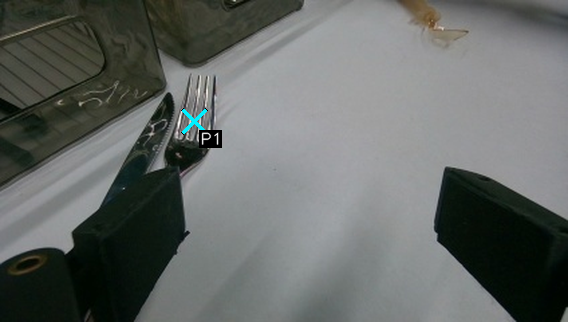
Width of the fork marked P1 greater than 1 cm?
yes
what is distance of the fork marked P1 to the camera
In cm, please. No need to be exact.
18 cm
